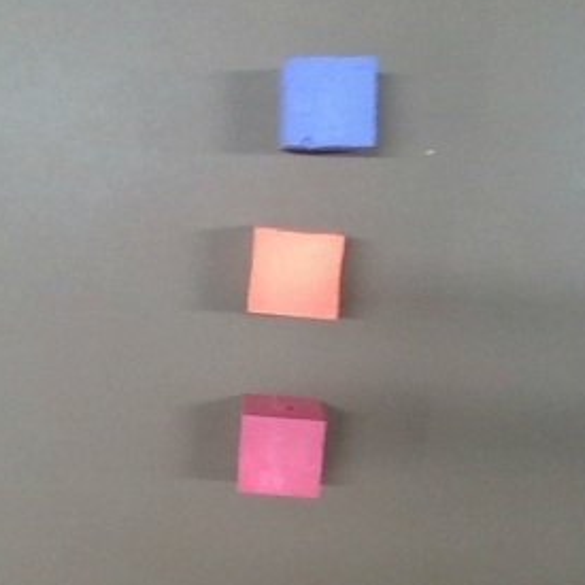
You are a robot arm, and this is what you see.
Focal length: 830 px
Q1. If this picture were rotated 90 degrees clockwise, which of the red-pink cube at x=279, y=424 or the orange block at x=298, y=264 would be further left?
A1. the red-pink cube

Q2. In top-left-origin pixel coordinates, is the y of the orange block at x=298, y=264 minus the y of the red-pink cube at x=279, y=424 negative or positive?
A2. negative

